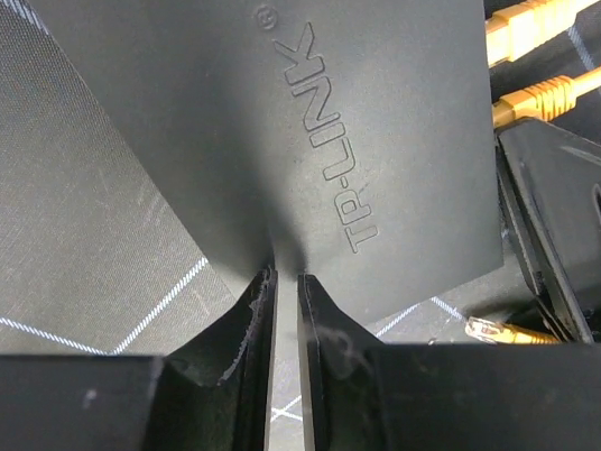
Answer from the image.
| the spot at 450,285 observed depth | 17.0 centimeters |
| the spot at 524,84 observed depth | 15.9 centimeters |
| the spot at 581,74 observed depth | 16.2 centimeters |
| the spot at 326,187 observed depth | 13.4 centimeters |
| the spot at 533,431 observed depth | 3.0 centimeters |
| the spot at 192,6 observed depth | 9.8 centimeters |
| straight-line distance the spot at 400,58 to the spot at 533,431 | 10.3 centimeters |
